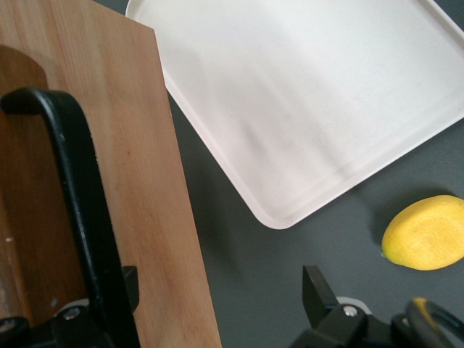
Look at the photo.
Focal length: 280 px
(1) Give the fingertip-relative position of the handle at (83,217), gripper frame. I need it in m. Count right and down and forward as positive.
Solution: (-0.045, -0.044, -0.049)
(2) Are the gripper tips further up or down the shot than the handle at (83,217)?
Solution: down
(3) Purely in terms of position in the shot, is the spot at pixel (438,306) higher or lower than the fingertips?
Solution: lower
